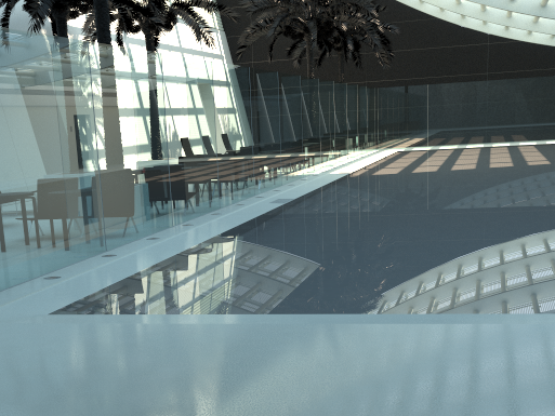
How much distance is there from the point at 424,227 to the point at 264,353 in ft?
25.3

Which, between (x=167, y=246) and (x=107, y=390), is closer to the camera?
(x=107, y=390)

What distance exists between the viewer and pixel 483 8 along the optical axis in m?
36.4

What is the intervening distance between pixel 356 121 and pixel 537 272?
27615 millimetres

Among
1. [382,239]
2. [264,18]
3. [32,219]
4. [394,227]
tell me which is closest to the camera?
[32,219]

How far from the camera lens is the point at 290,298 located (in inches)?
345

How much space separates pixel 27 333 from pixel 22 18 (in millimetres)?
19600

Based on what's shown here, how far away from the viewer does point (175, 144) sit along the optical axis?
614 inches

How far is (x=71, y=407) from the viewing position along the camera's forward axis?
211 inches

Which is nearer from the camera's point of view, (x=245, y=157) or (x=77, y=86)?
(x=77, y=86)

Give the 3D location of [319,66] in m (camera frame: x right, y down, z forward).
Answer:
(1.83, -6.19, 44.63)

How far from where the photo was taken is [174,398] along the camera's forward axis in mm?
5472

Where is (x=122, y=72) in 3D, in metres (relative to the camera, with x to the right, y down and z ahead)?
(-2.14, -1.82, 13.45)

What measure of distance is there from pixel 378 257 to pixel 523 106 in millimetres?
33271

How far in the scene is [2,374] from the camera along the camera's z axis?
6211 mm

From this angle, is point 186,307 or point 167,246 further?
point 167,246

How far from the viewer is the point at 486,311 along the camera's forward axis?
7.80 metres

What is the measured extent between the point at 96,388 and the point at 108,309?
293 cm

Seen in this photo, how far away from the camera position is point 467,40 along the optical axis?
4421 cm

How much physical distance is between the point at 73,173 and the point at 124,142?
186cm

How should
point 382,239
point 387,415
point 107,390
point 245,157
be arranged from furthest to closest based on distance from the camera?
point 245,157, point 382,239, point 107,390, point 387,415

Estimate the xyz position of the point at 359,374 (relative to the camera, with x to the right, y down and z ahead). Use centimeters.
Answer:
(52, 103, 584)

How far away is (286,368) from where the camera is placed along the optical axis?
6.05 meters
